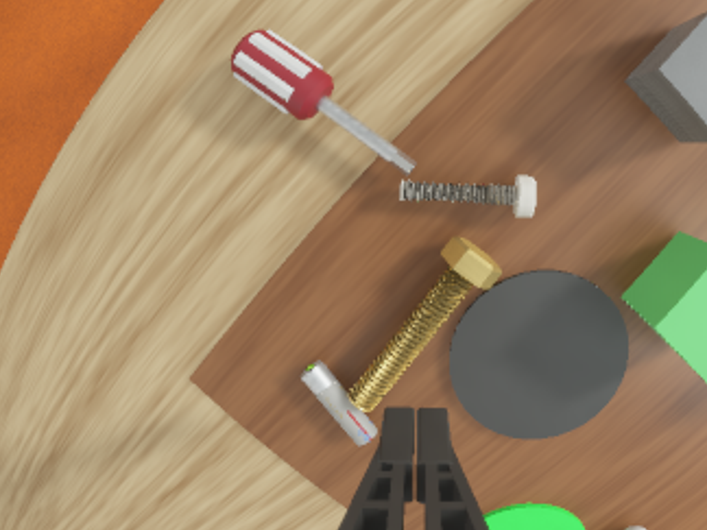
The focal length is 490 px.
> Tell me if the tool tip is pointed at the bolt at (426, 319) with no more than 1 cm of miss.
no
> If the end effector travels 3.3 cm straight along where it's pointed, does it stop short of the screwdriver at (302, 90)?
yes
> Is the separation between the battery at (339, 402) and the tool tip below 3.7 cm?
no
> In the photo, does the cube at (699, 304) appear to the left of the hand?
no
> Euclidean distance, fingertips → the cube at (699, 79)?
I estimate 7.0 in.
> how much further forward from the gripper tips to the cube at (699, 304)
Around 1.2 in forward.
